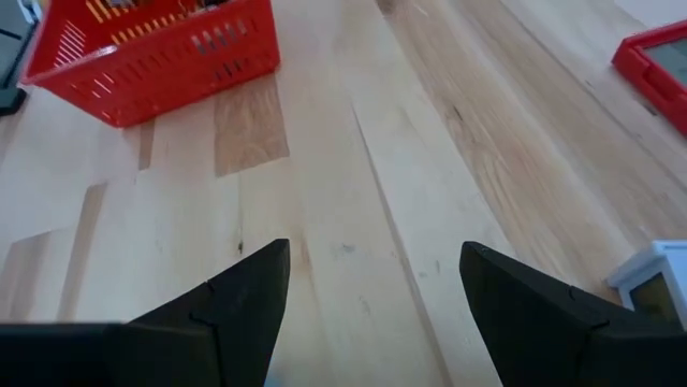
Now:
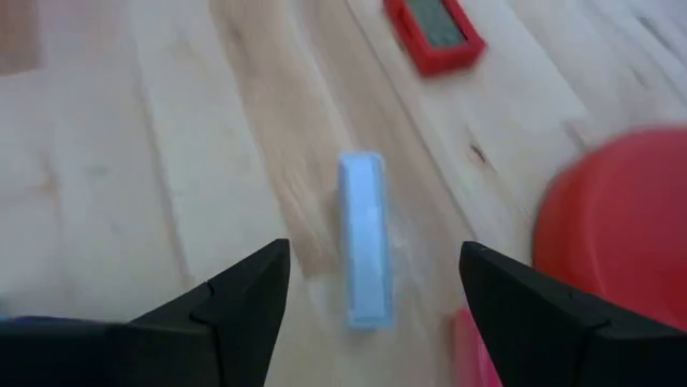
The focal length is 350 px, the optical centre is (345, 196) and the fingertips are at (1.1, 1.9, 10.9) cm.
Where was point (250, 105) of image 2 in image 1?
[482, 179]
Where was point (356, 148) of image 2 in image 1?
[625, 230]
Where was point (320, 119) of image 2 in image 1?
[564, 191]
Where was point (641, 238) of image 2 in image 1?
out of view
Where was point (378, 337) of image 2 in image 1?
out of view
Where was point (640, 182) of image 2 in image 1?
out of view
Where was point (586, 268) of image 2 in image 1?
out of view
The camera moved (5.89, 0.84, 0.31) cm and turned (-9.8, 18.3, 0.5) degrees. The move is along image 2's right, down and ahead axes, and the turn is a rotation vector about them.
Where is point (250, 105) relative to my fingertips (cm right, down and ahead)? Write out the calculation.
In image 1: (482, 179)
Lens distortion: small
With the camera's turn undone = (482, 179) rotated by (9.8, -18.3, -0.5) degrees = (365, 120)
Parallax in x = 365 − 250 = 115 px
Pixels from centre = 365 − 345 = 20 px
Depth = (focal length × move right − pixels from centre × move ahead) ÷ parallax = (350 × 5.89 − 20 × 0.31) ÷ 115 = (2061.5 − 6.2) ÷ 115 = 2055.3 ÷ 115 = 17.9 cm
Right of the camera = (x − centre x) × depth ÷ focal length = (250 − 345) × 17.9 ÷ 350 = -4.9 cm
Down from the camera = (y − centre y) × depth ÷ focal length = (105 − 196) × 17.9 ÷ 350 = -4.7 cm
Offset = (right, down, depth) − fingertips = (-4.9, -4.7, 17.9) − (1.1, 1.9, 10.9) = (-6.0, -6.6, 7.0) cm
Would the fingertips close on that exact spot? no
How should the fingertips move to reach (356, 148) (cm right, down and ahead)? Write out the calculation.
In image 1: (625, 230)
Lens distortion: small
With the camera's turn undone = (625, 230) rotated by (9.8, -18.3, -0.5) degrees = (475, 167)
Parallax in x = 475 − 356 = 119 px
Pixels from centre = 475 − 345 = 130 px
Depth = (focal length × move right − pixels from centre × move ahead) ÷ parallax = (350 × 5.89 − 130 × 0.31) ÷ 119 = (2061.5 − 40.3) ÷ 119 = 2021.2 ÷ 119 = 17.0 cm
Right of the camera = (x − centre x) × depth ÷ focal length = (356 − 345) × 17.0 ÷ 350 = 0.5 cm
Down from the camera = (y − centre y) × depth ÷ focal length = (148 − 196) × 17.0 ÷ 350 = -2.3 cm
Offset = (right, down, depth) − fingertips = (0.5, -2.3, 17.0) − (1.1, 1.9, 10.9) = (-0.6, -4.2, 6.1) cm
Would the fingertips close on that exact spot? no
